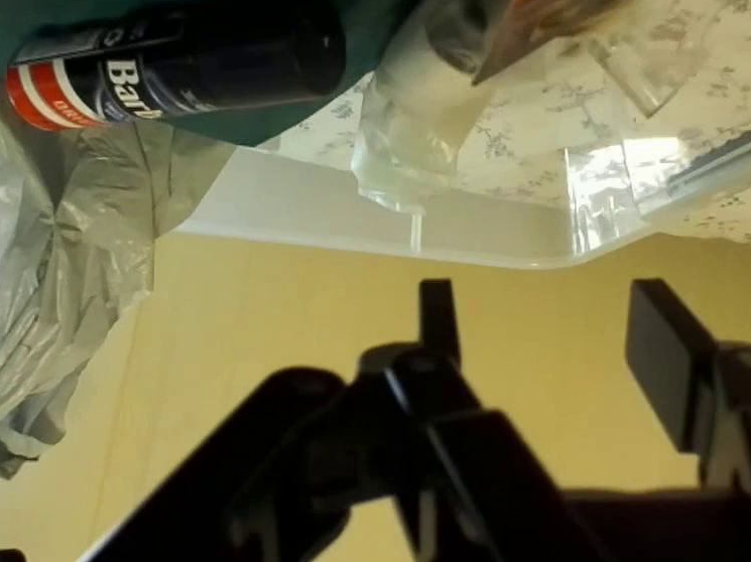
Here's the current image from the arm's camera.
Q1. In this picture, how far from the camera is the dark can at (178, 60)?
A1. Around 0.240 m.

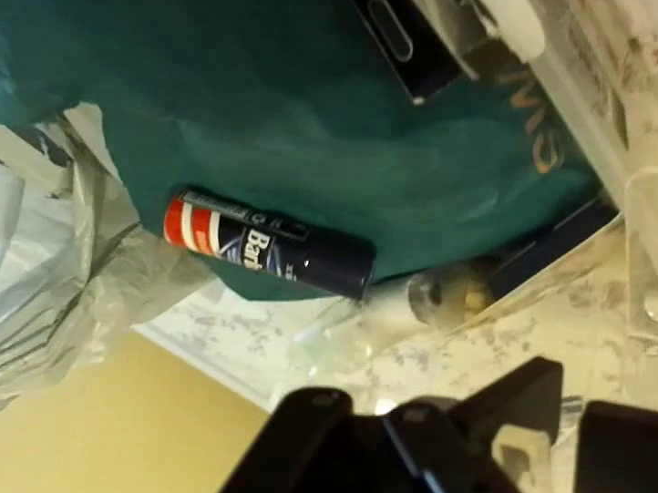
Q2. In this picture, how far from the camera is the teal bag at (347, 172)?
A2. Around 0.352 m.

